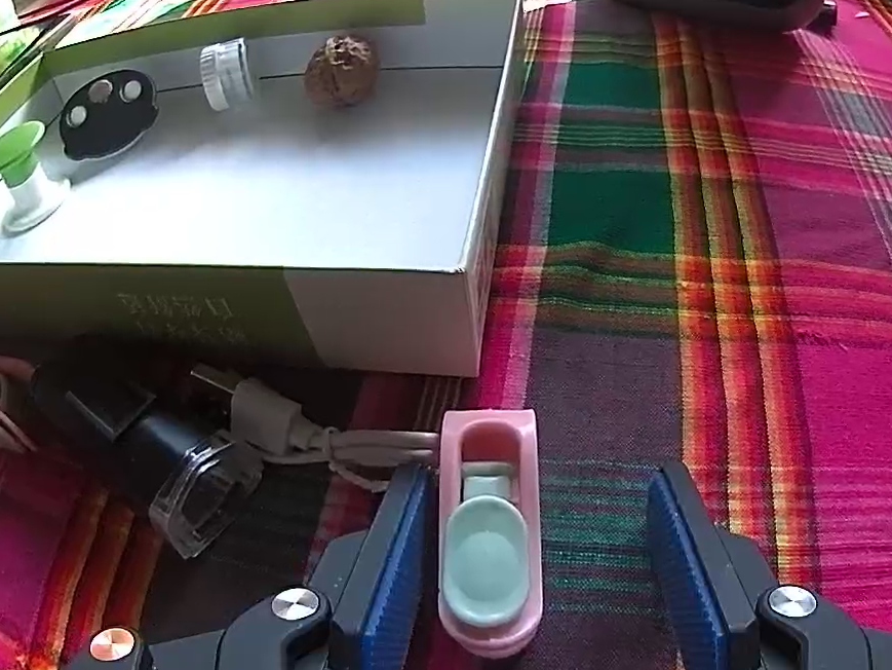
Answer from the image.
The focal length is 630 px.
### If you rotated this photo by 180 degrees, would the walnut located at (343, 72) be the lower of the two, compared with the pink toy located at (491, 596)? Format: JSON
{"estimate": "yes"}

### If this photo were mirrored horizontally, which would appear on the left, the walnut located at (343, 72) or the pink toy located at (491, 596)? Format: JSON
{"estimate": "the pink toy"}

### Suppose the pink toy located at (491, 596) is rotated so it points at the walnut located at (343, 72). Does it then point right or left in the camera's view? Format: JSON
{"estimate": "left"}

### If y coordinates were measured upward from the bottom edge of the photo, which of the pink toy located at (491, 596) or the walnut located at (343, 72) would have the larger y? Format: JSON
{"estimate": "the walnut"}

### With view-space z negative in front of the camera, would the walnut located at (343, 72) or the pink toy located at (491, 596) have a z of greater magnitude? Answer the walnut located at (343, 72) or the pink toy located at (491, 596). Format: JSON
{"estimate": "the walnut"}

